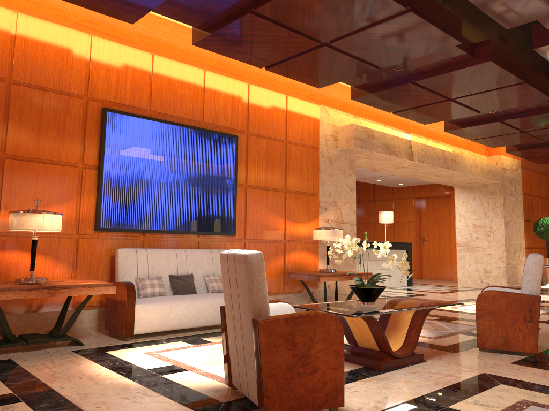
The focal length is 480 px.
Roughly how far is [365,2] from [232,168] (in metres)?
3.12

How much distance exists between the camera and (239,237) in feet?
22.5

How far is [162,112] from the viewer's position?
617 centimetres

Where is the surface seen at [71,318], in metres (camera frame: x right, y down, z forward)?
(-1.94, 1.27, 4.55)

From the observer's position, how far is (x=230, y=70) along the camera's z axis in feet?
23.0

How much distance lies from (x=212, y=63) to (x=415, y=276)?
11272 mm

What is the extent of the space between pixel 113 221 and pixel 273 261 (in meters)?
2.63

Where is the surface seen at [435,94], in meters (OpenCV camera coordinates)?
(2.41, -1.37, 7.11)

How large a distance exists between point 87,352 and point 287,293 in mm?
3631

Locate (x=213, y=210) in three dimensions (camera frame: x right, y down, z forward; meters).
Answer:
(-0.84, 0.33, 6.51)

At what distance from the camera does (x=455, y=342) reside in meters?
5.07

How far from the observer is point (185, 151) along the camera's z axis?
6.30 meters

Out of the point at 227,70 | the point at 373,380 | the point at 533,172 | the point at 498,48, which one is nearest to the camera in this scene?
the point at 373,380

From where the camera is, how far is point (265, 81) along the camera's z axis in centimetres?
747

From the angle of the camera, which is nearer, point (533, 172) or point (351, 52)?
point (351, 52)

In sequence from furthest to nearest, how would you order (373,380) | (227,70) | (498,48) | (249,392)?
(227,70)
(498,48)
(373,380)
(249,392)

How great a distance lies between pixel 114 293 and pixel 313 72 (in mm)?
3679

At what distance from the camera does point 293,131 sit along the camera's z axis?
777 cm

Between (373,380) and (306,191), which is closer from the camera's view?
(373,380)

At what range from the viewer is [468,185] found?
13.0 meters

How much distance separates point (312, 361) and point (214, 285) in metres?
3.27

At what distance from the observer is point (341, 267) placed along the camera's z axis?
8361 mm

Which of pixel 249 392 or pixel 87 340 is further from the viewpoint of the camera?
pixel 87 340
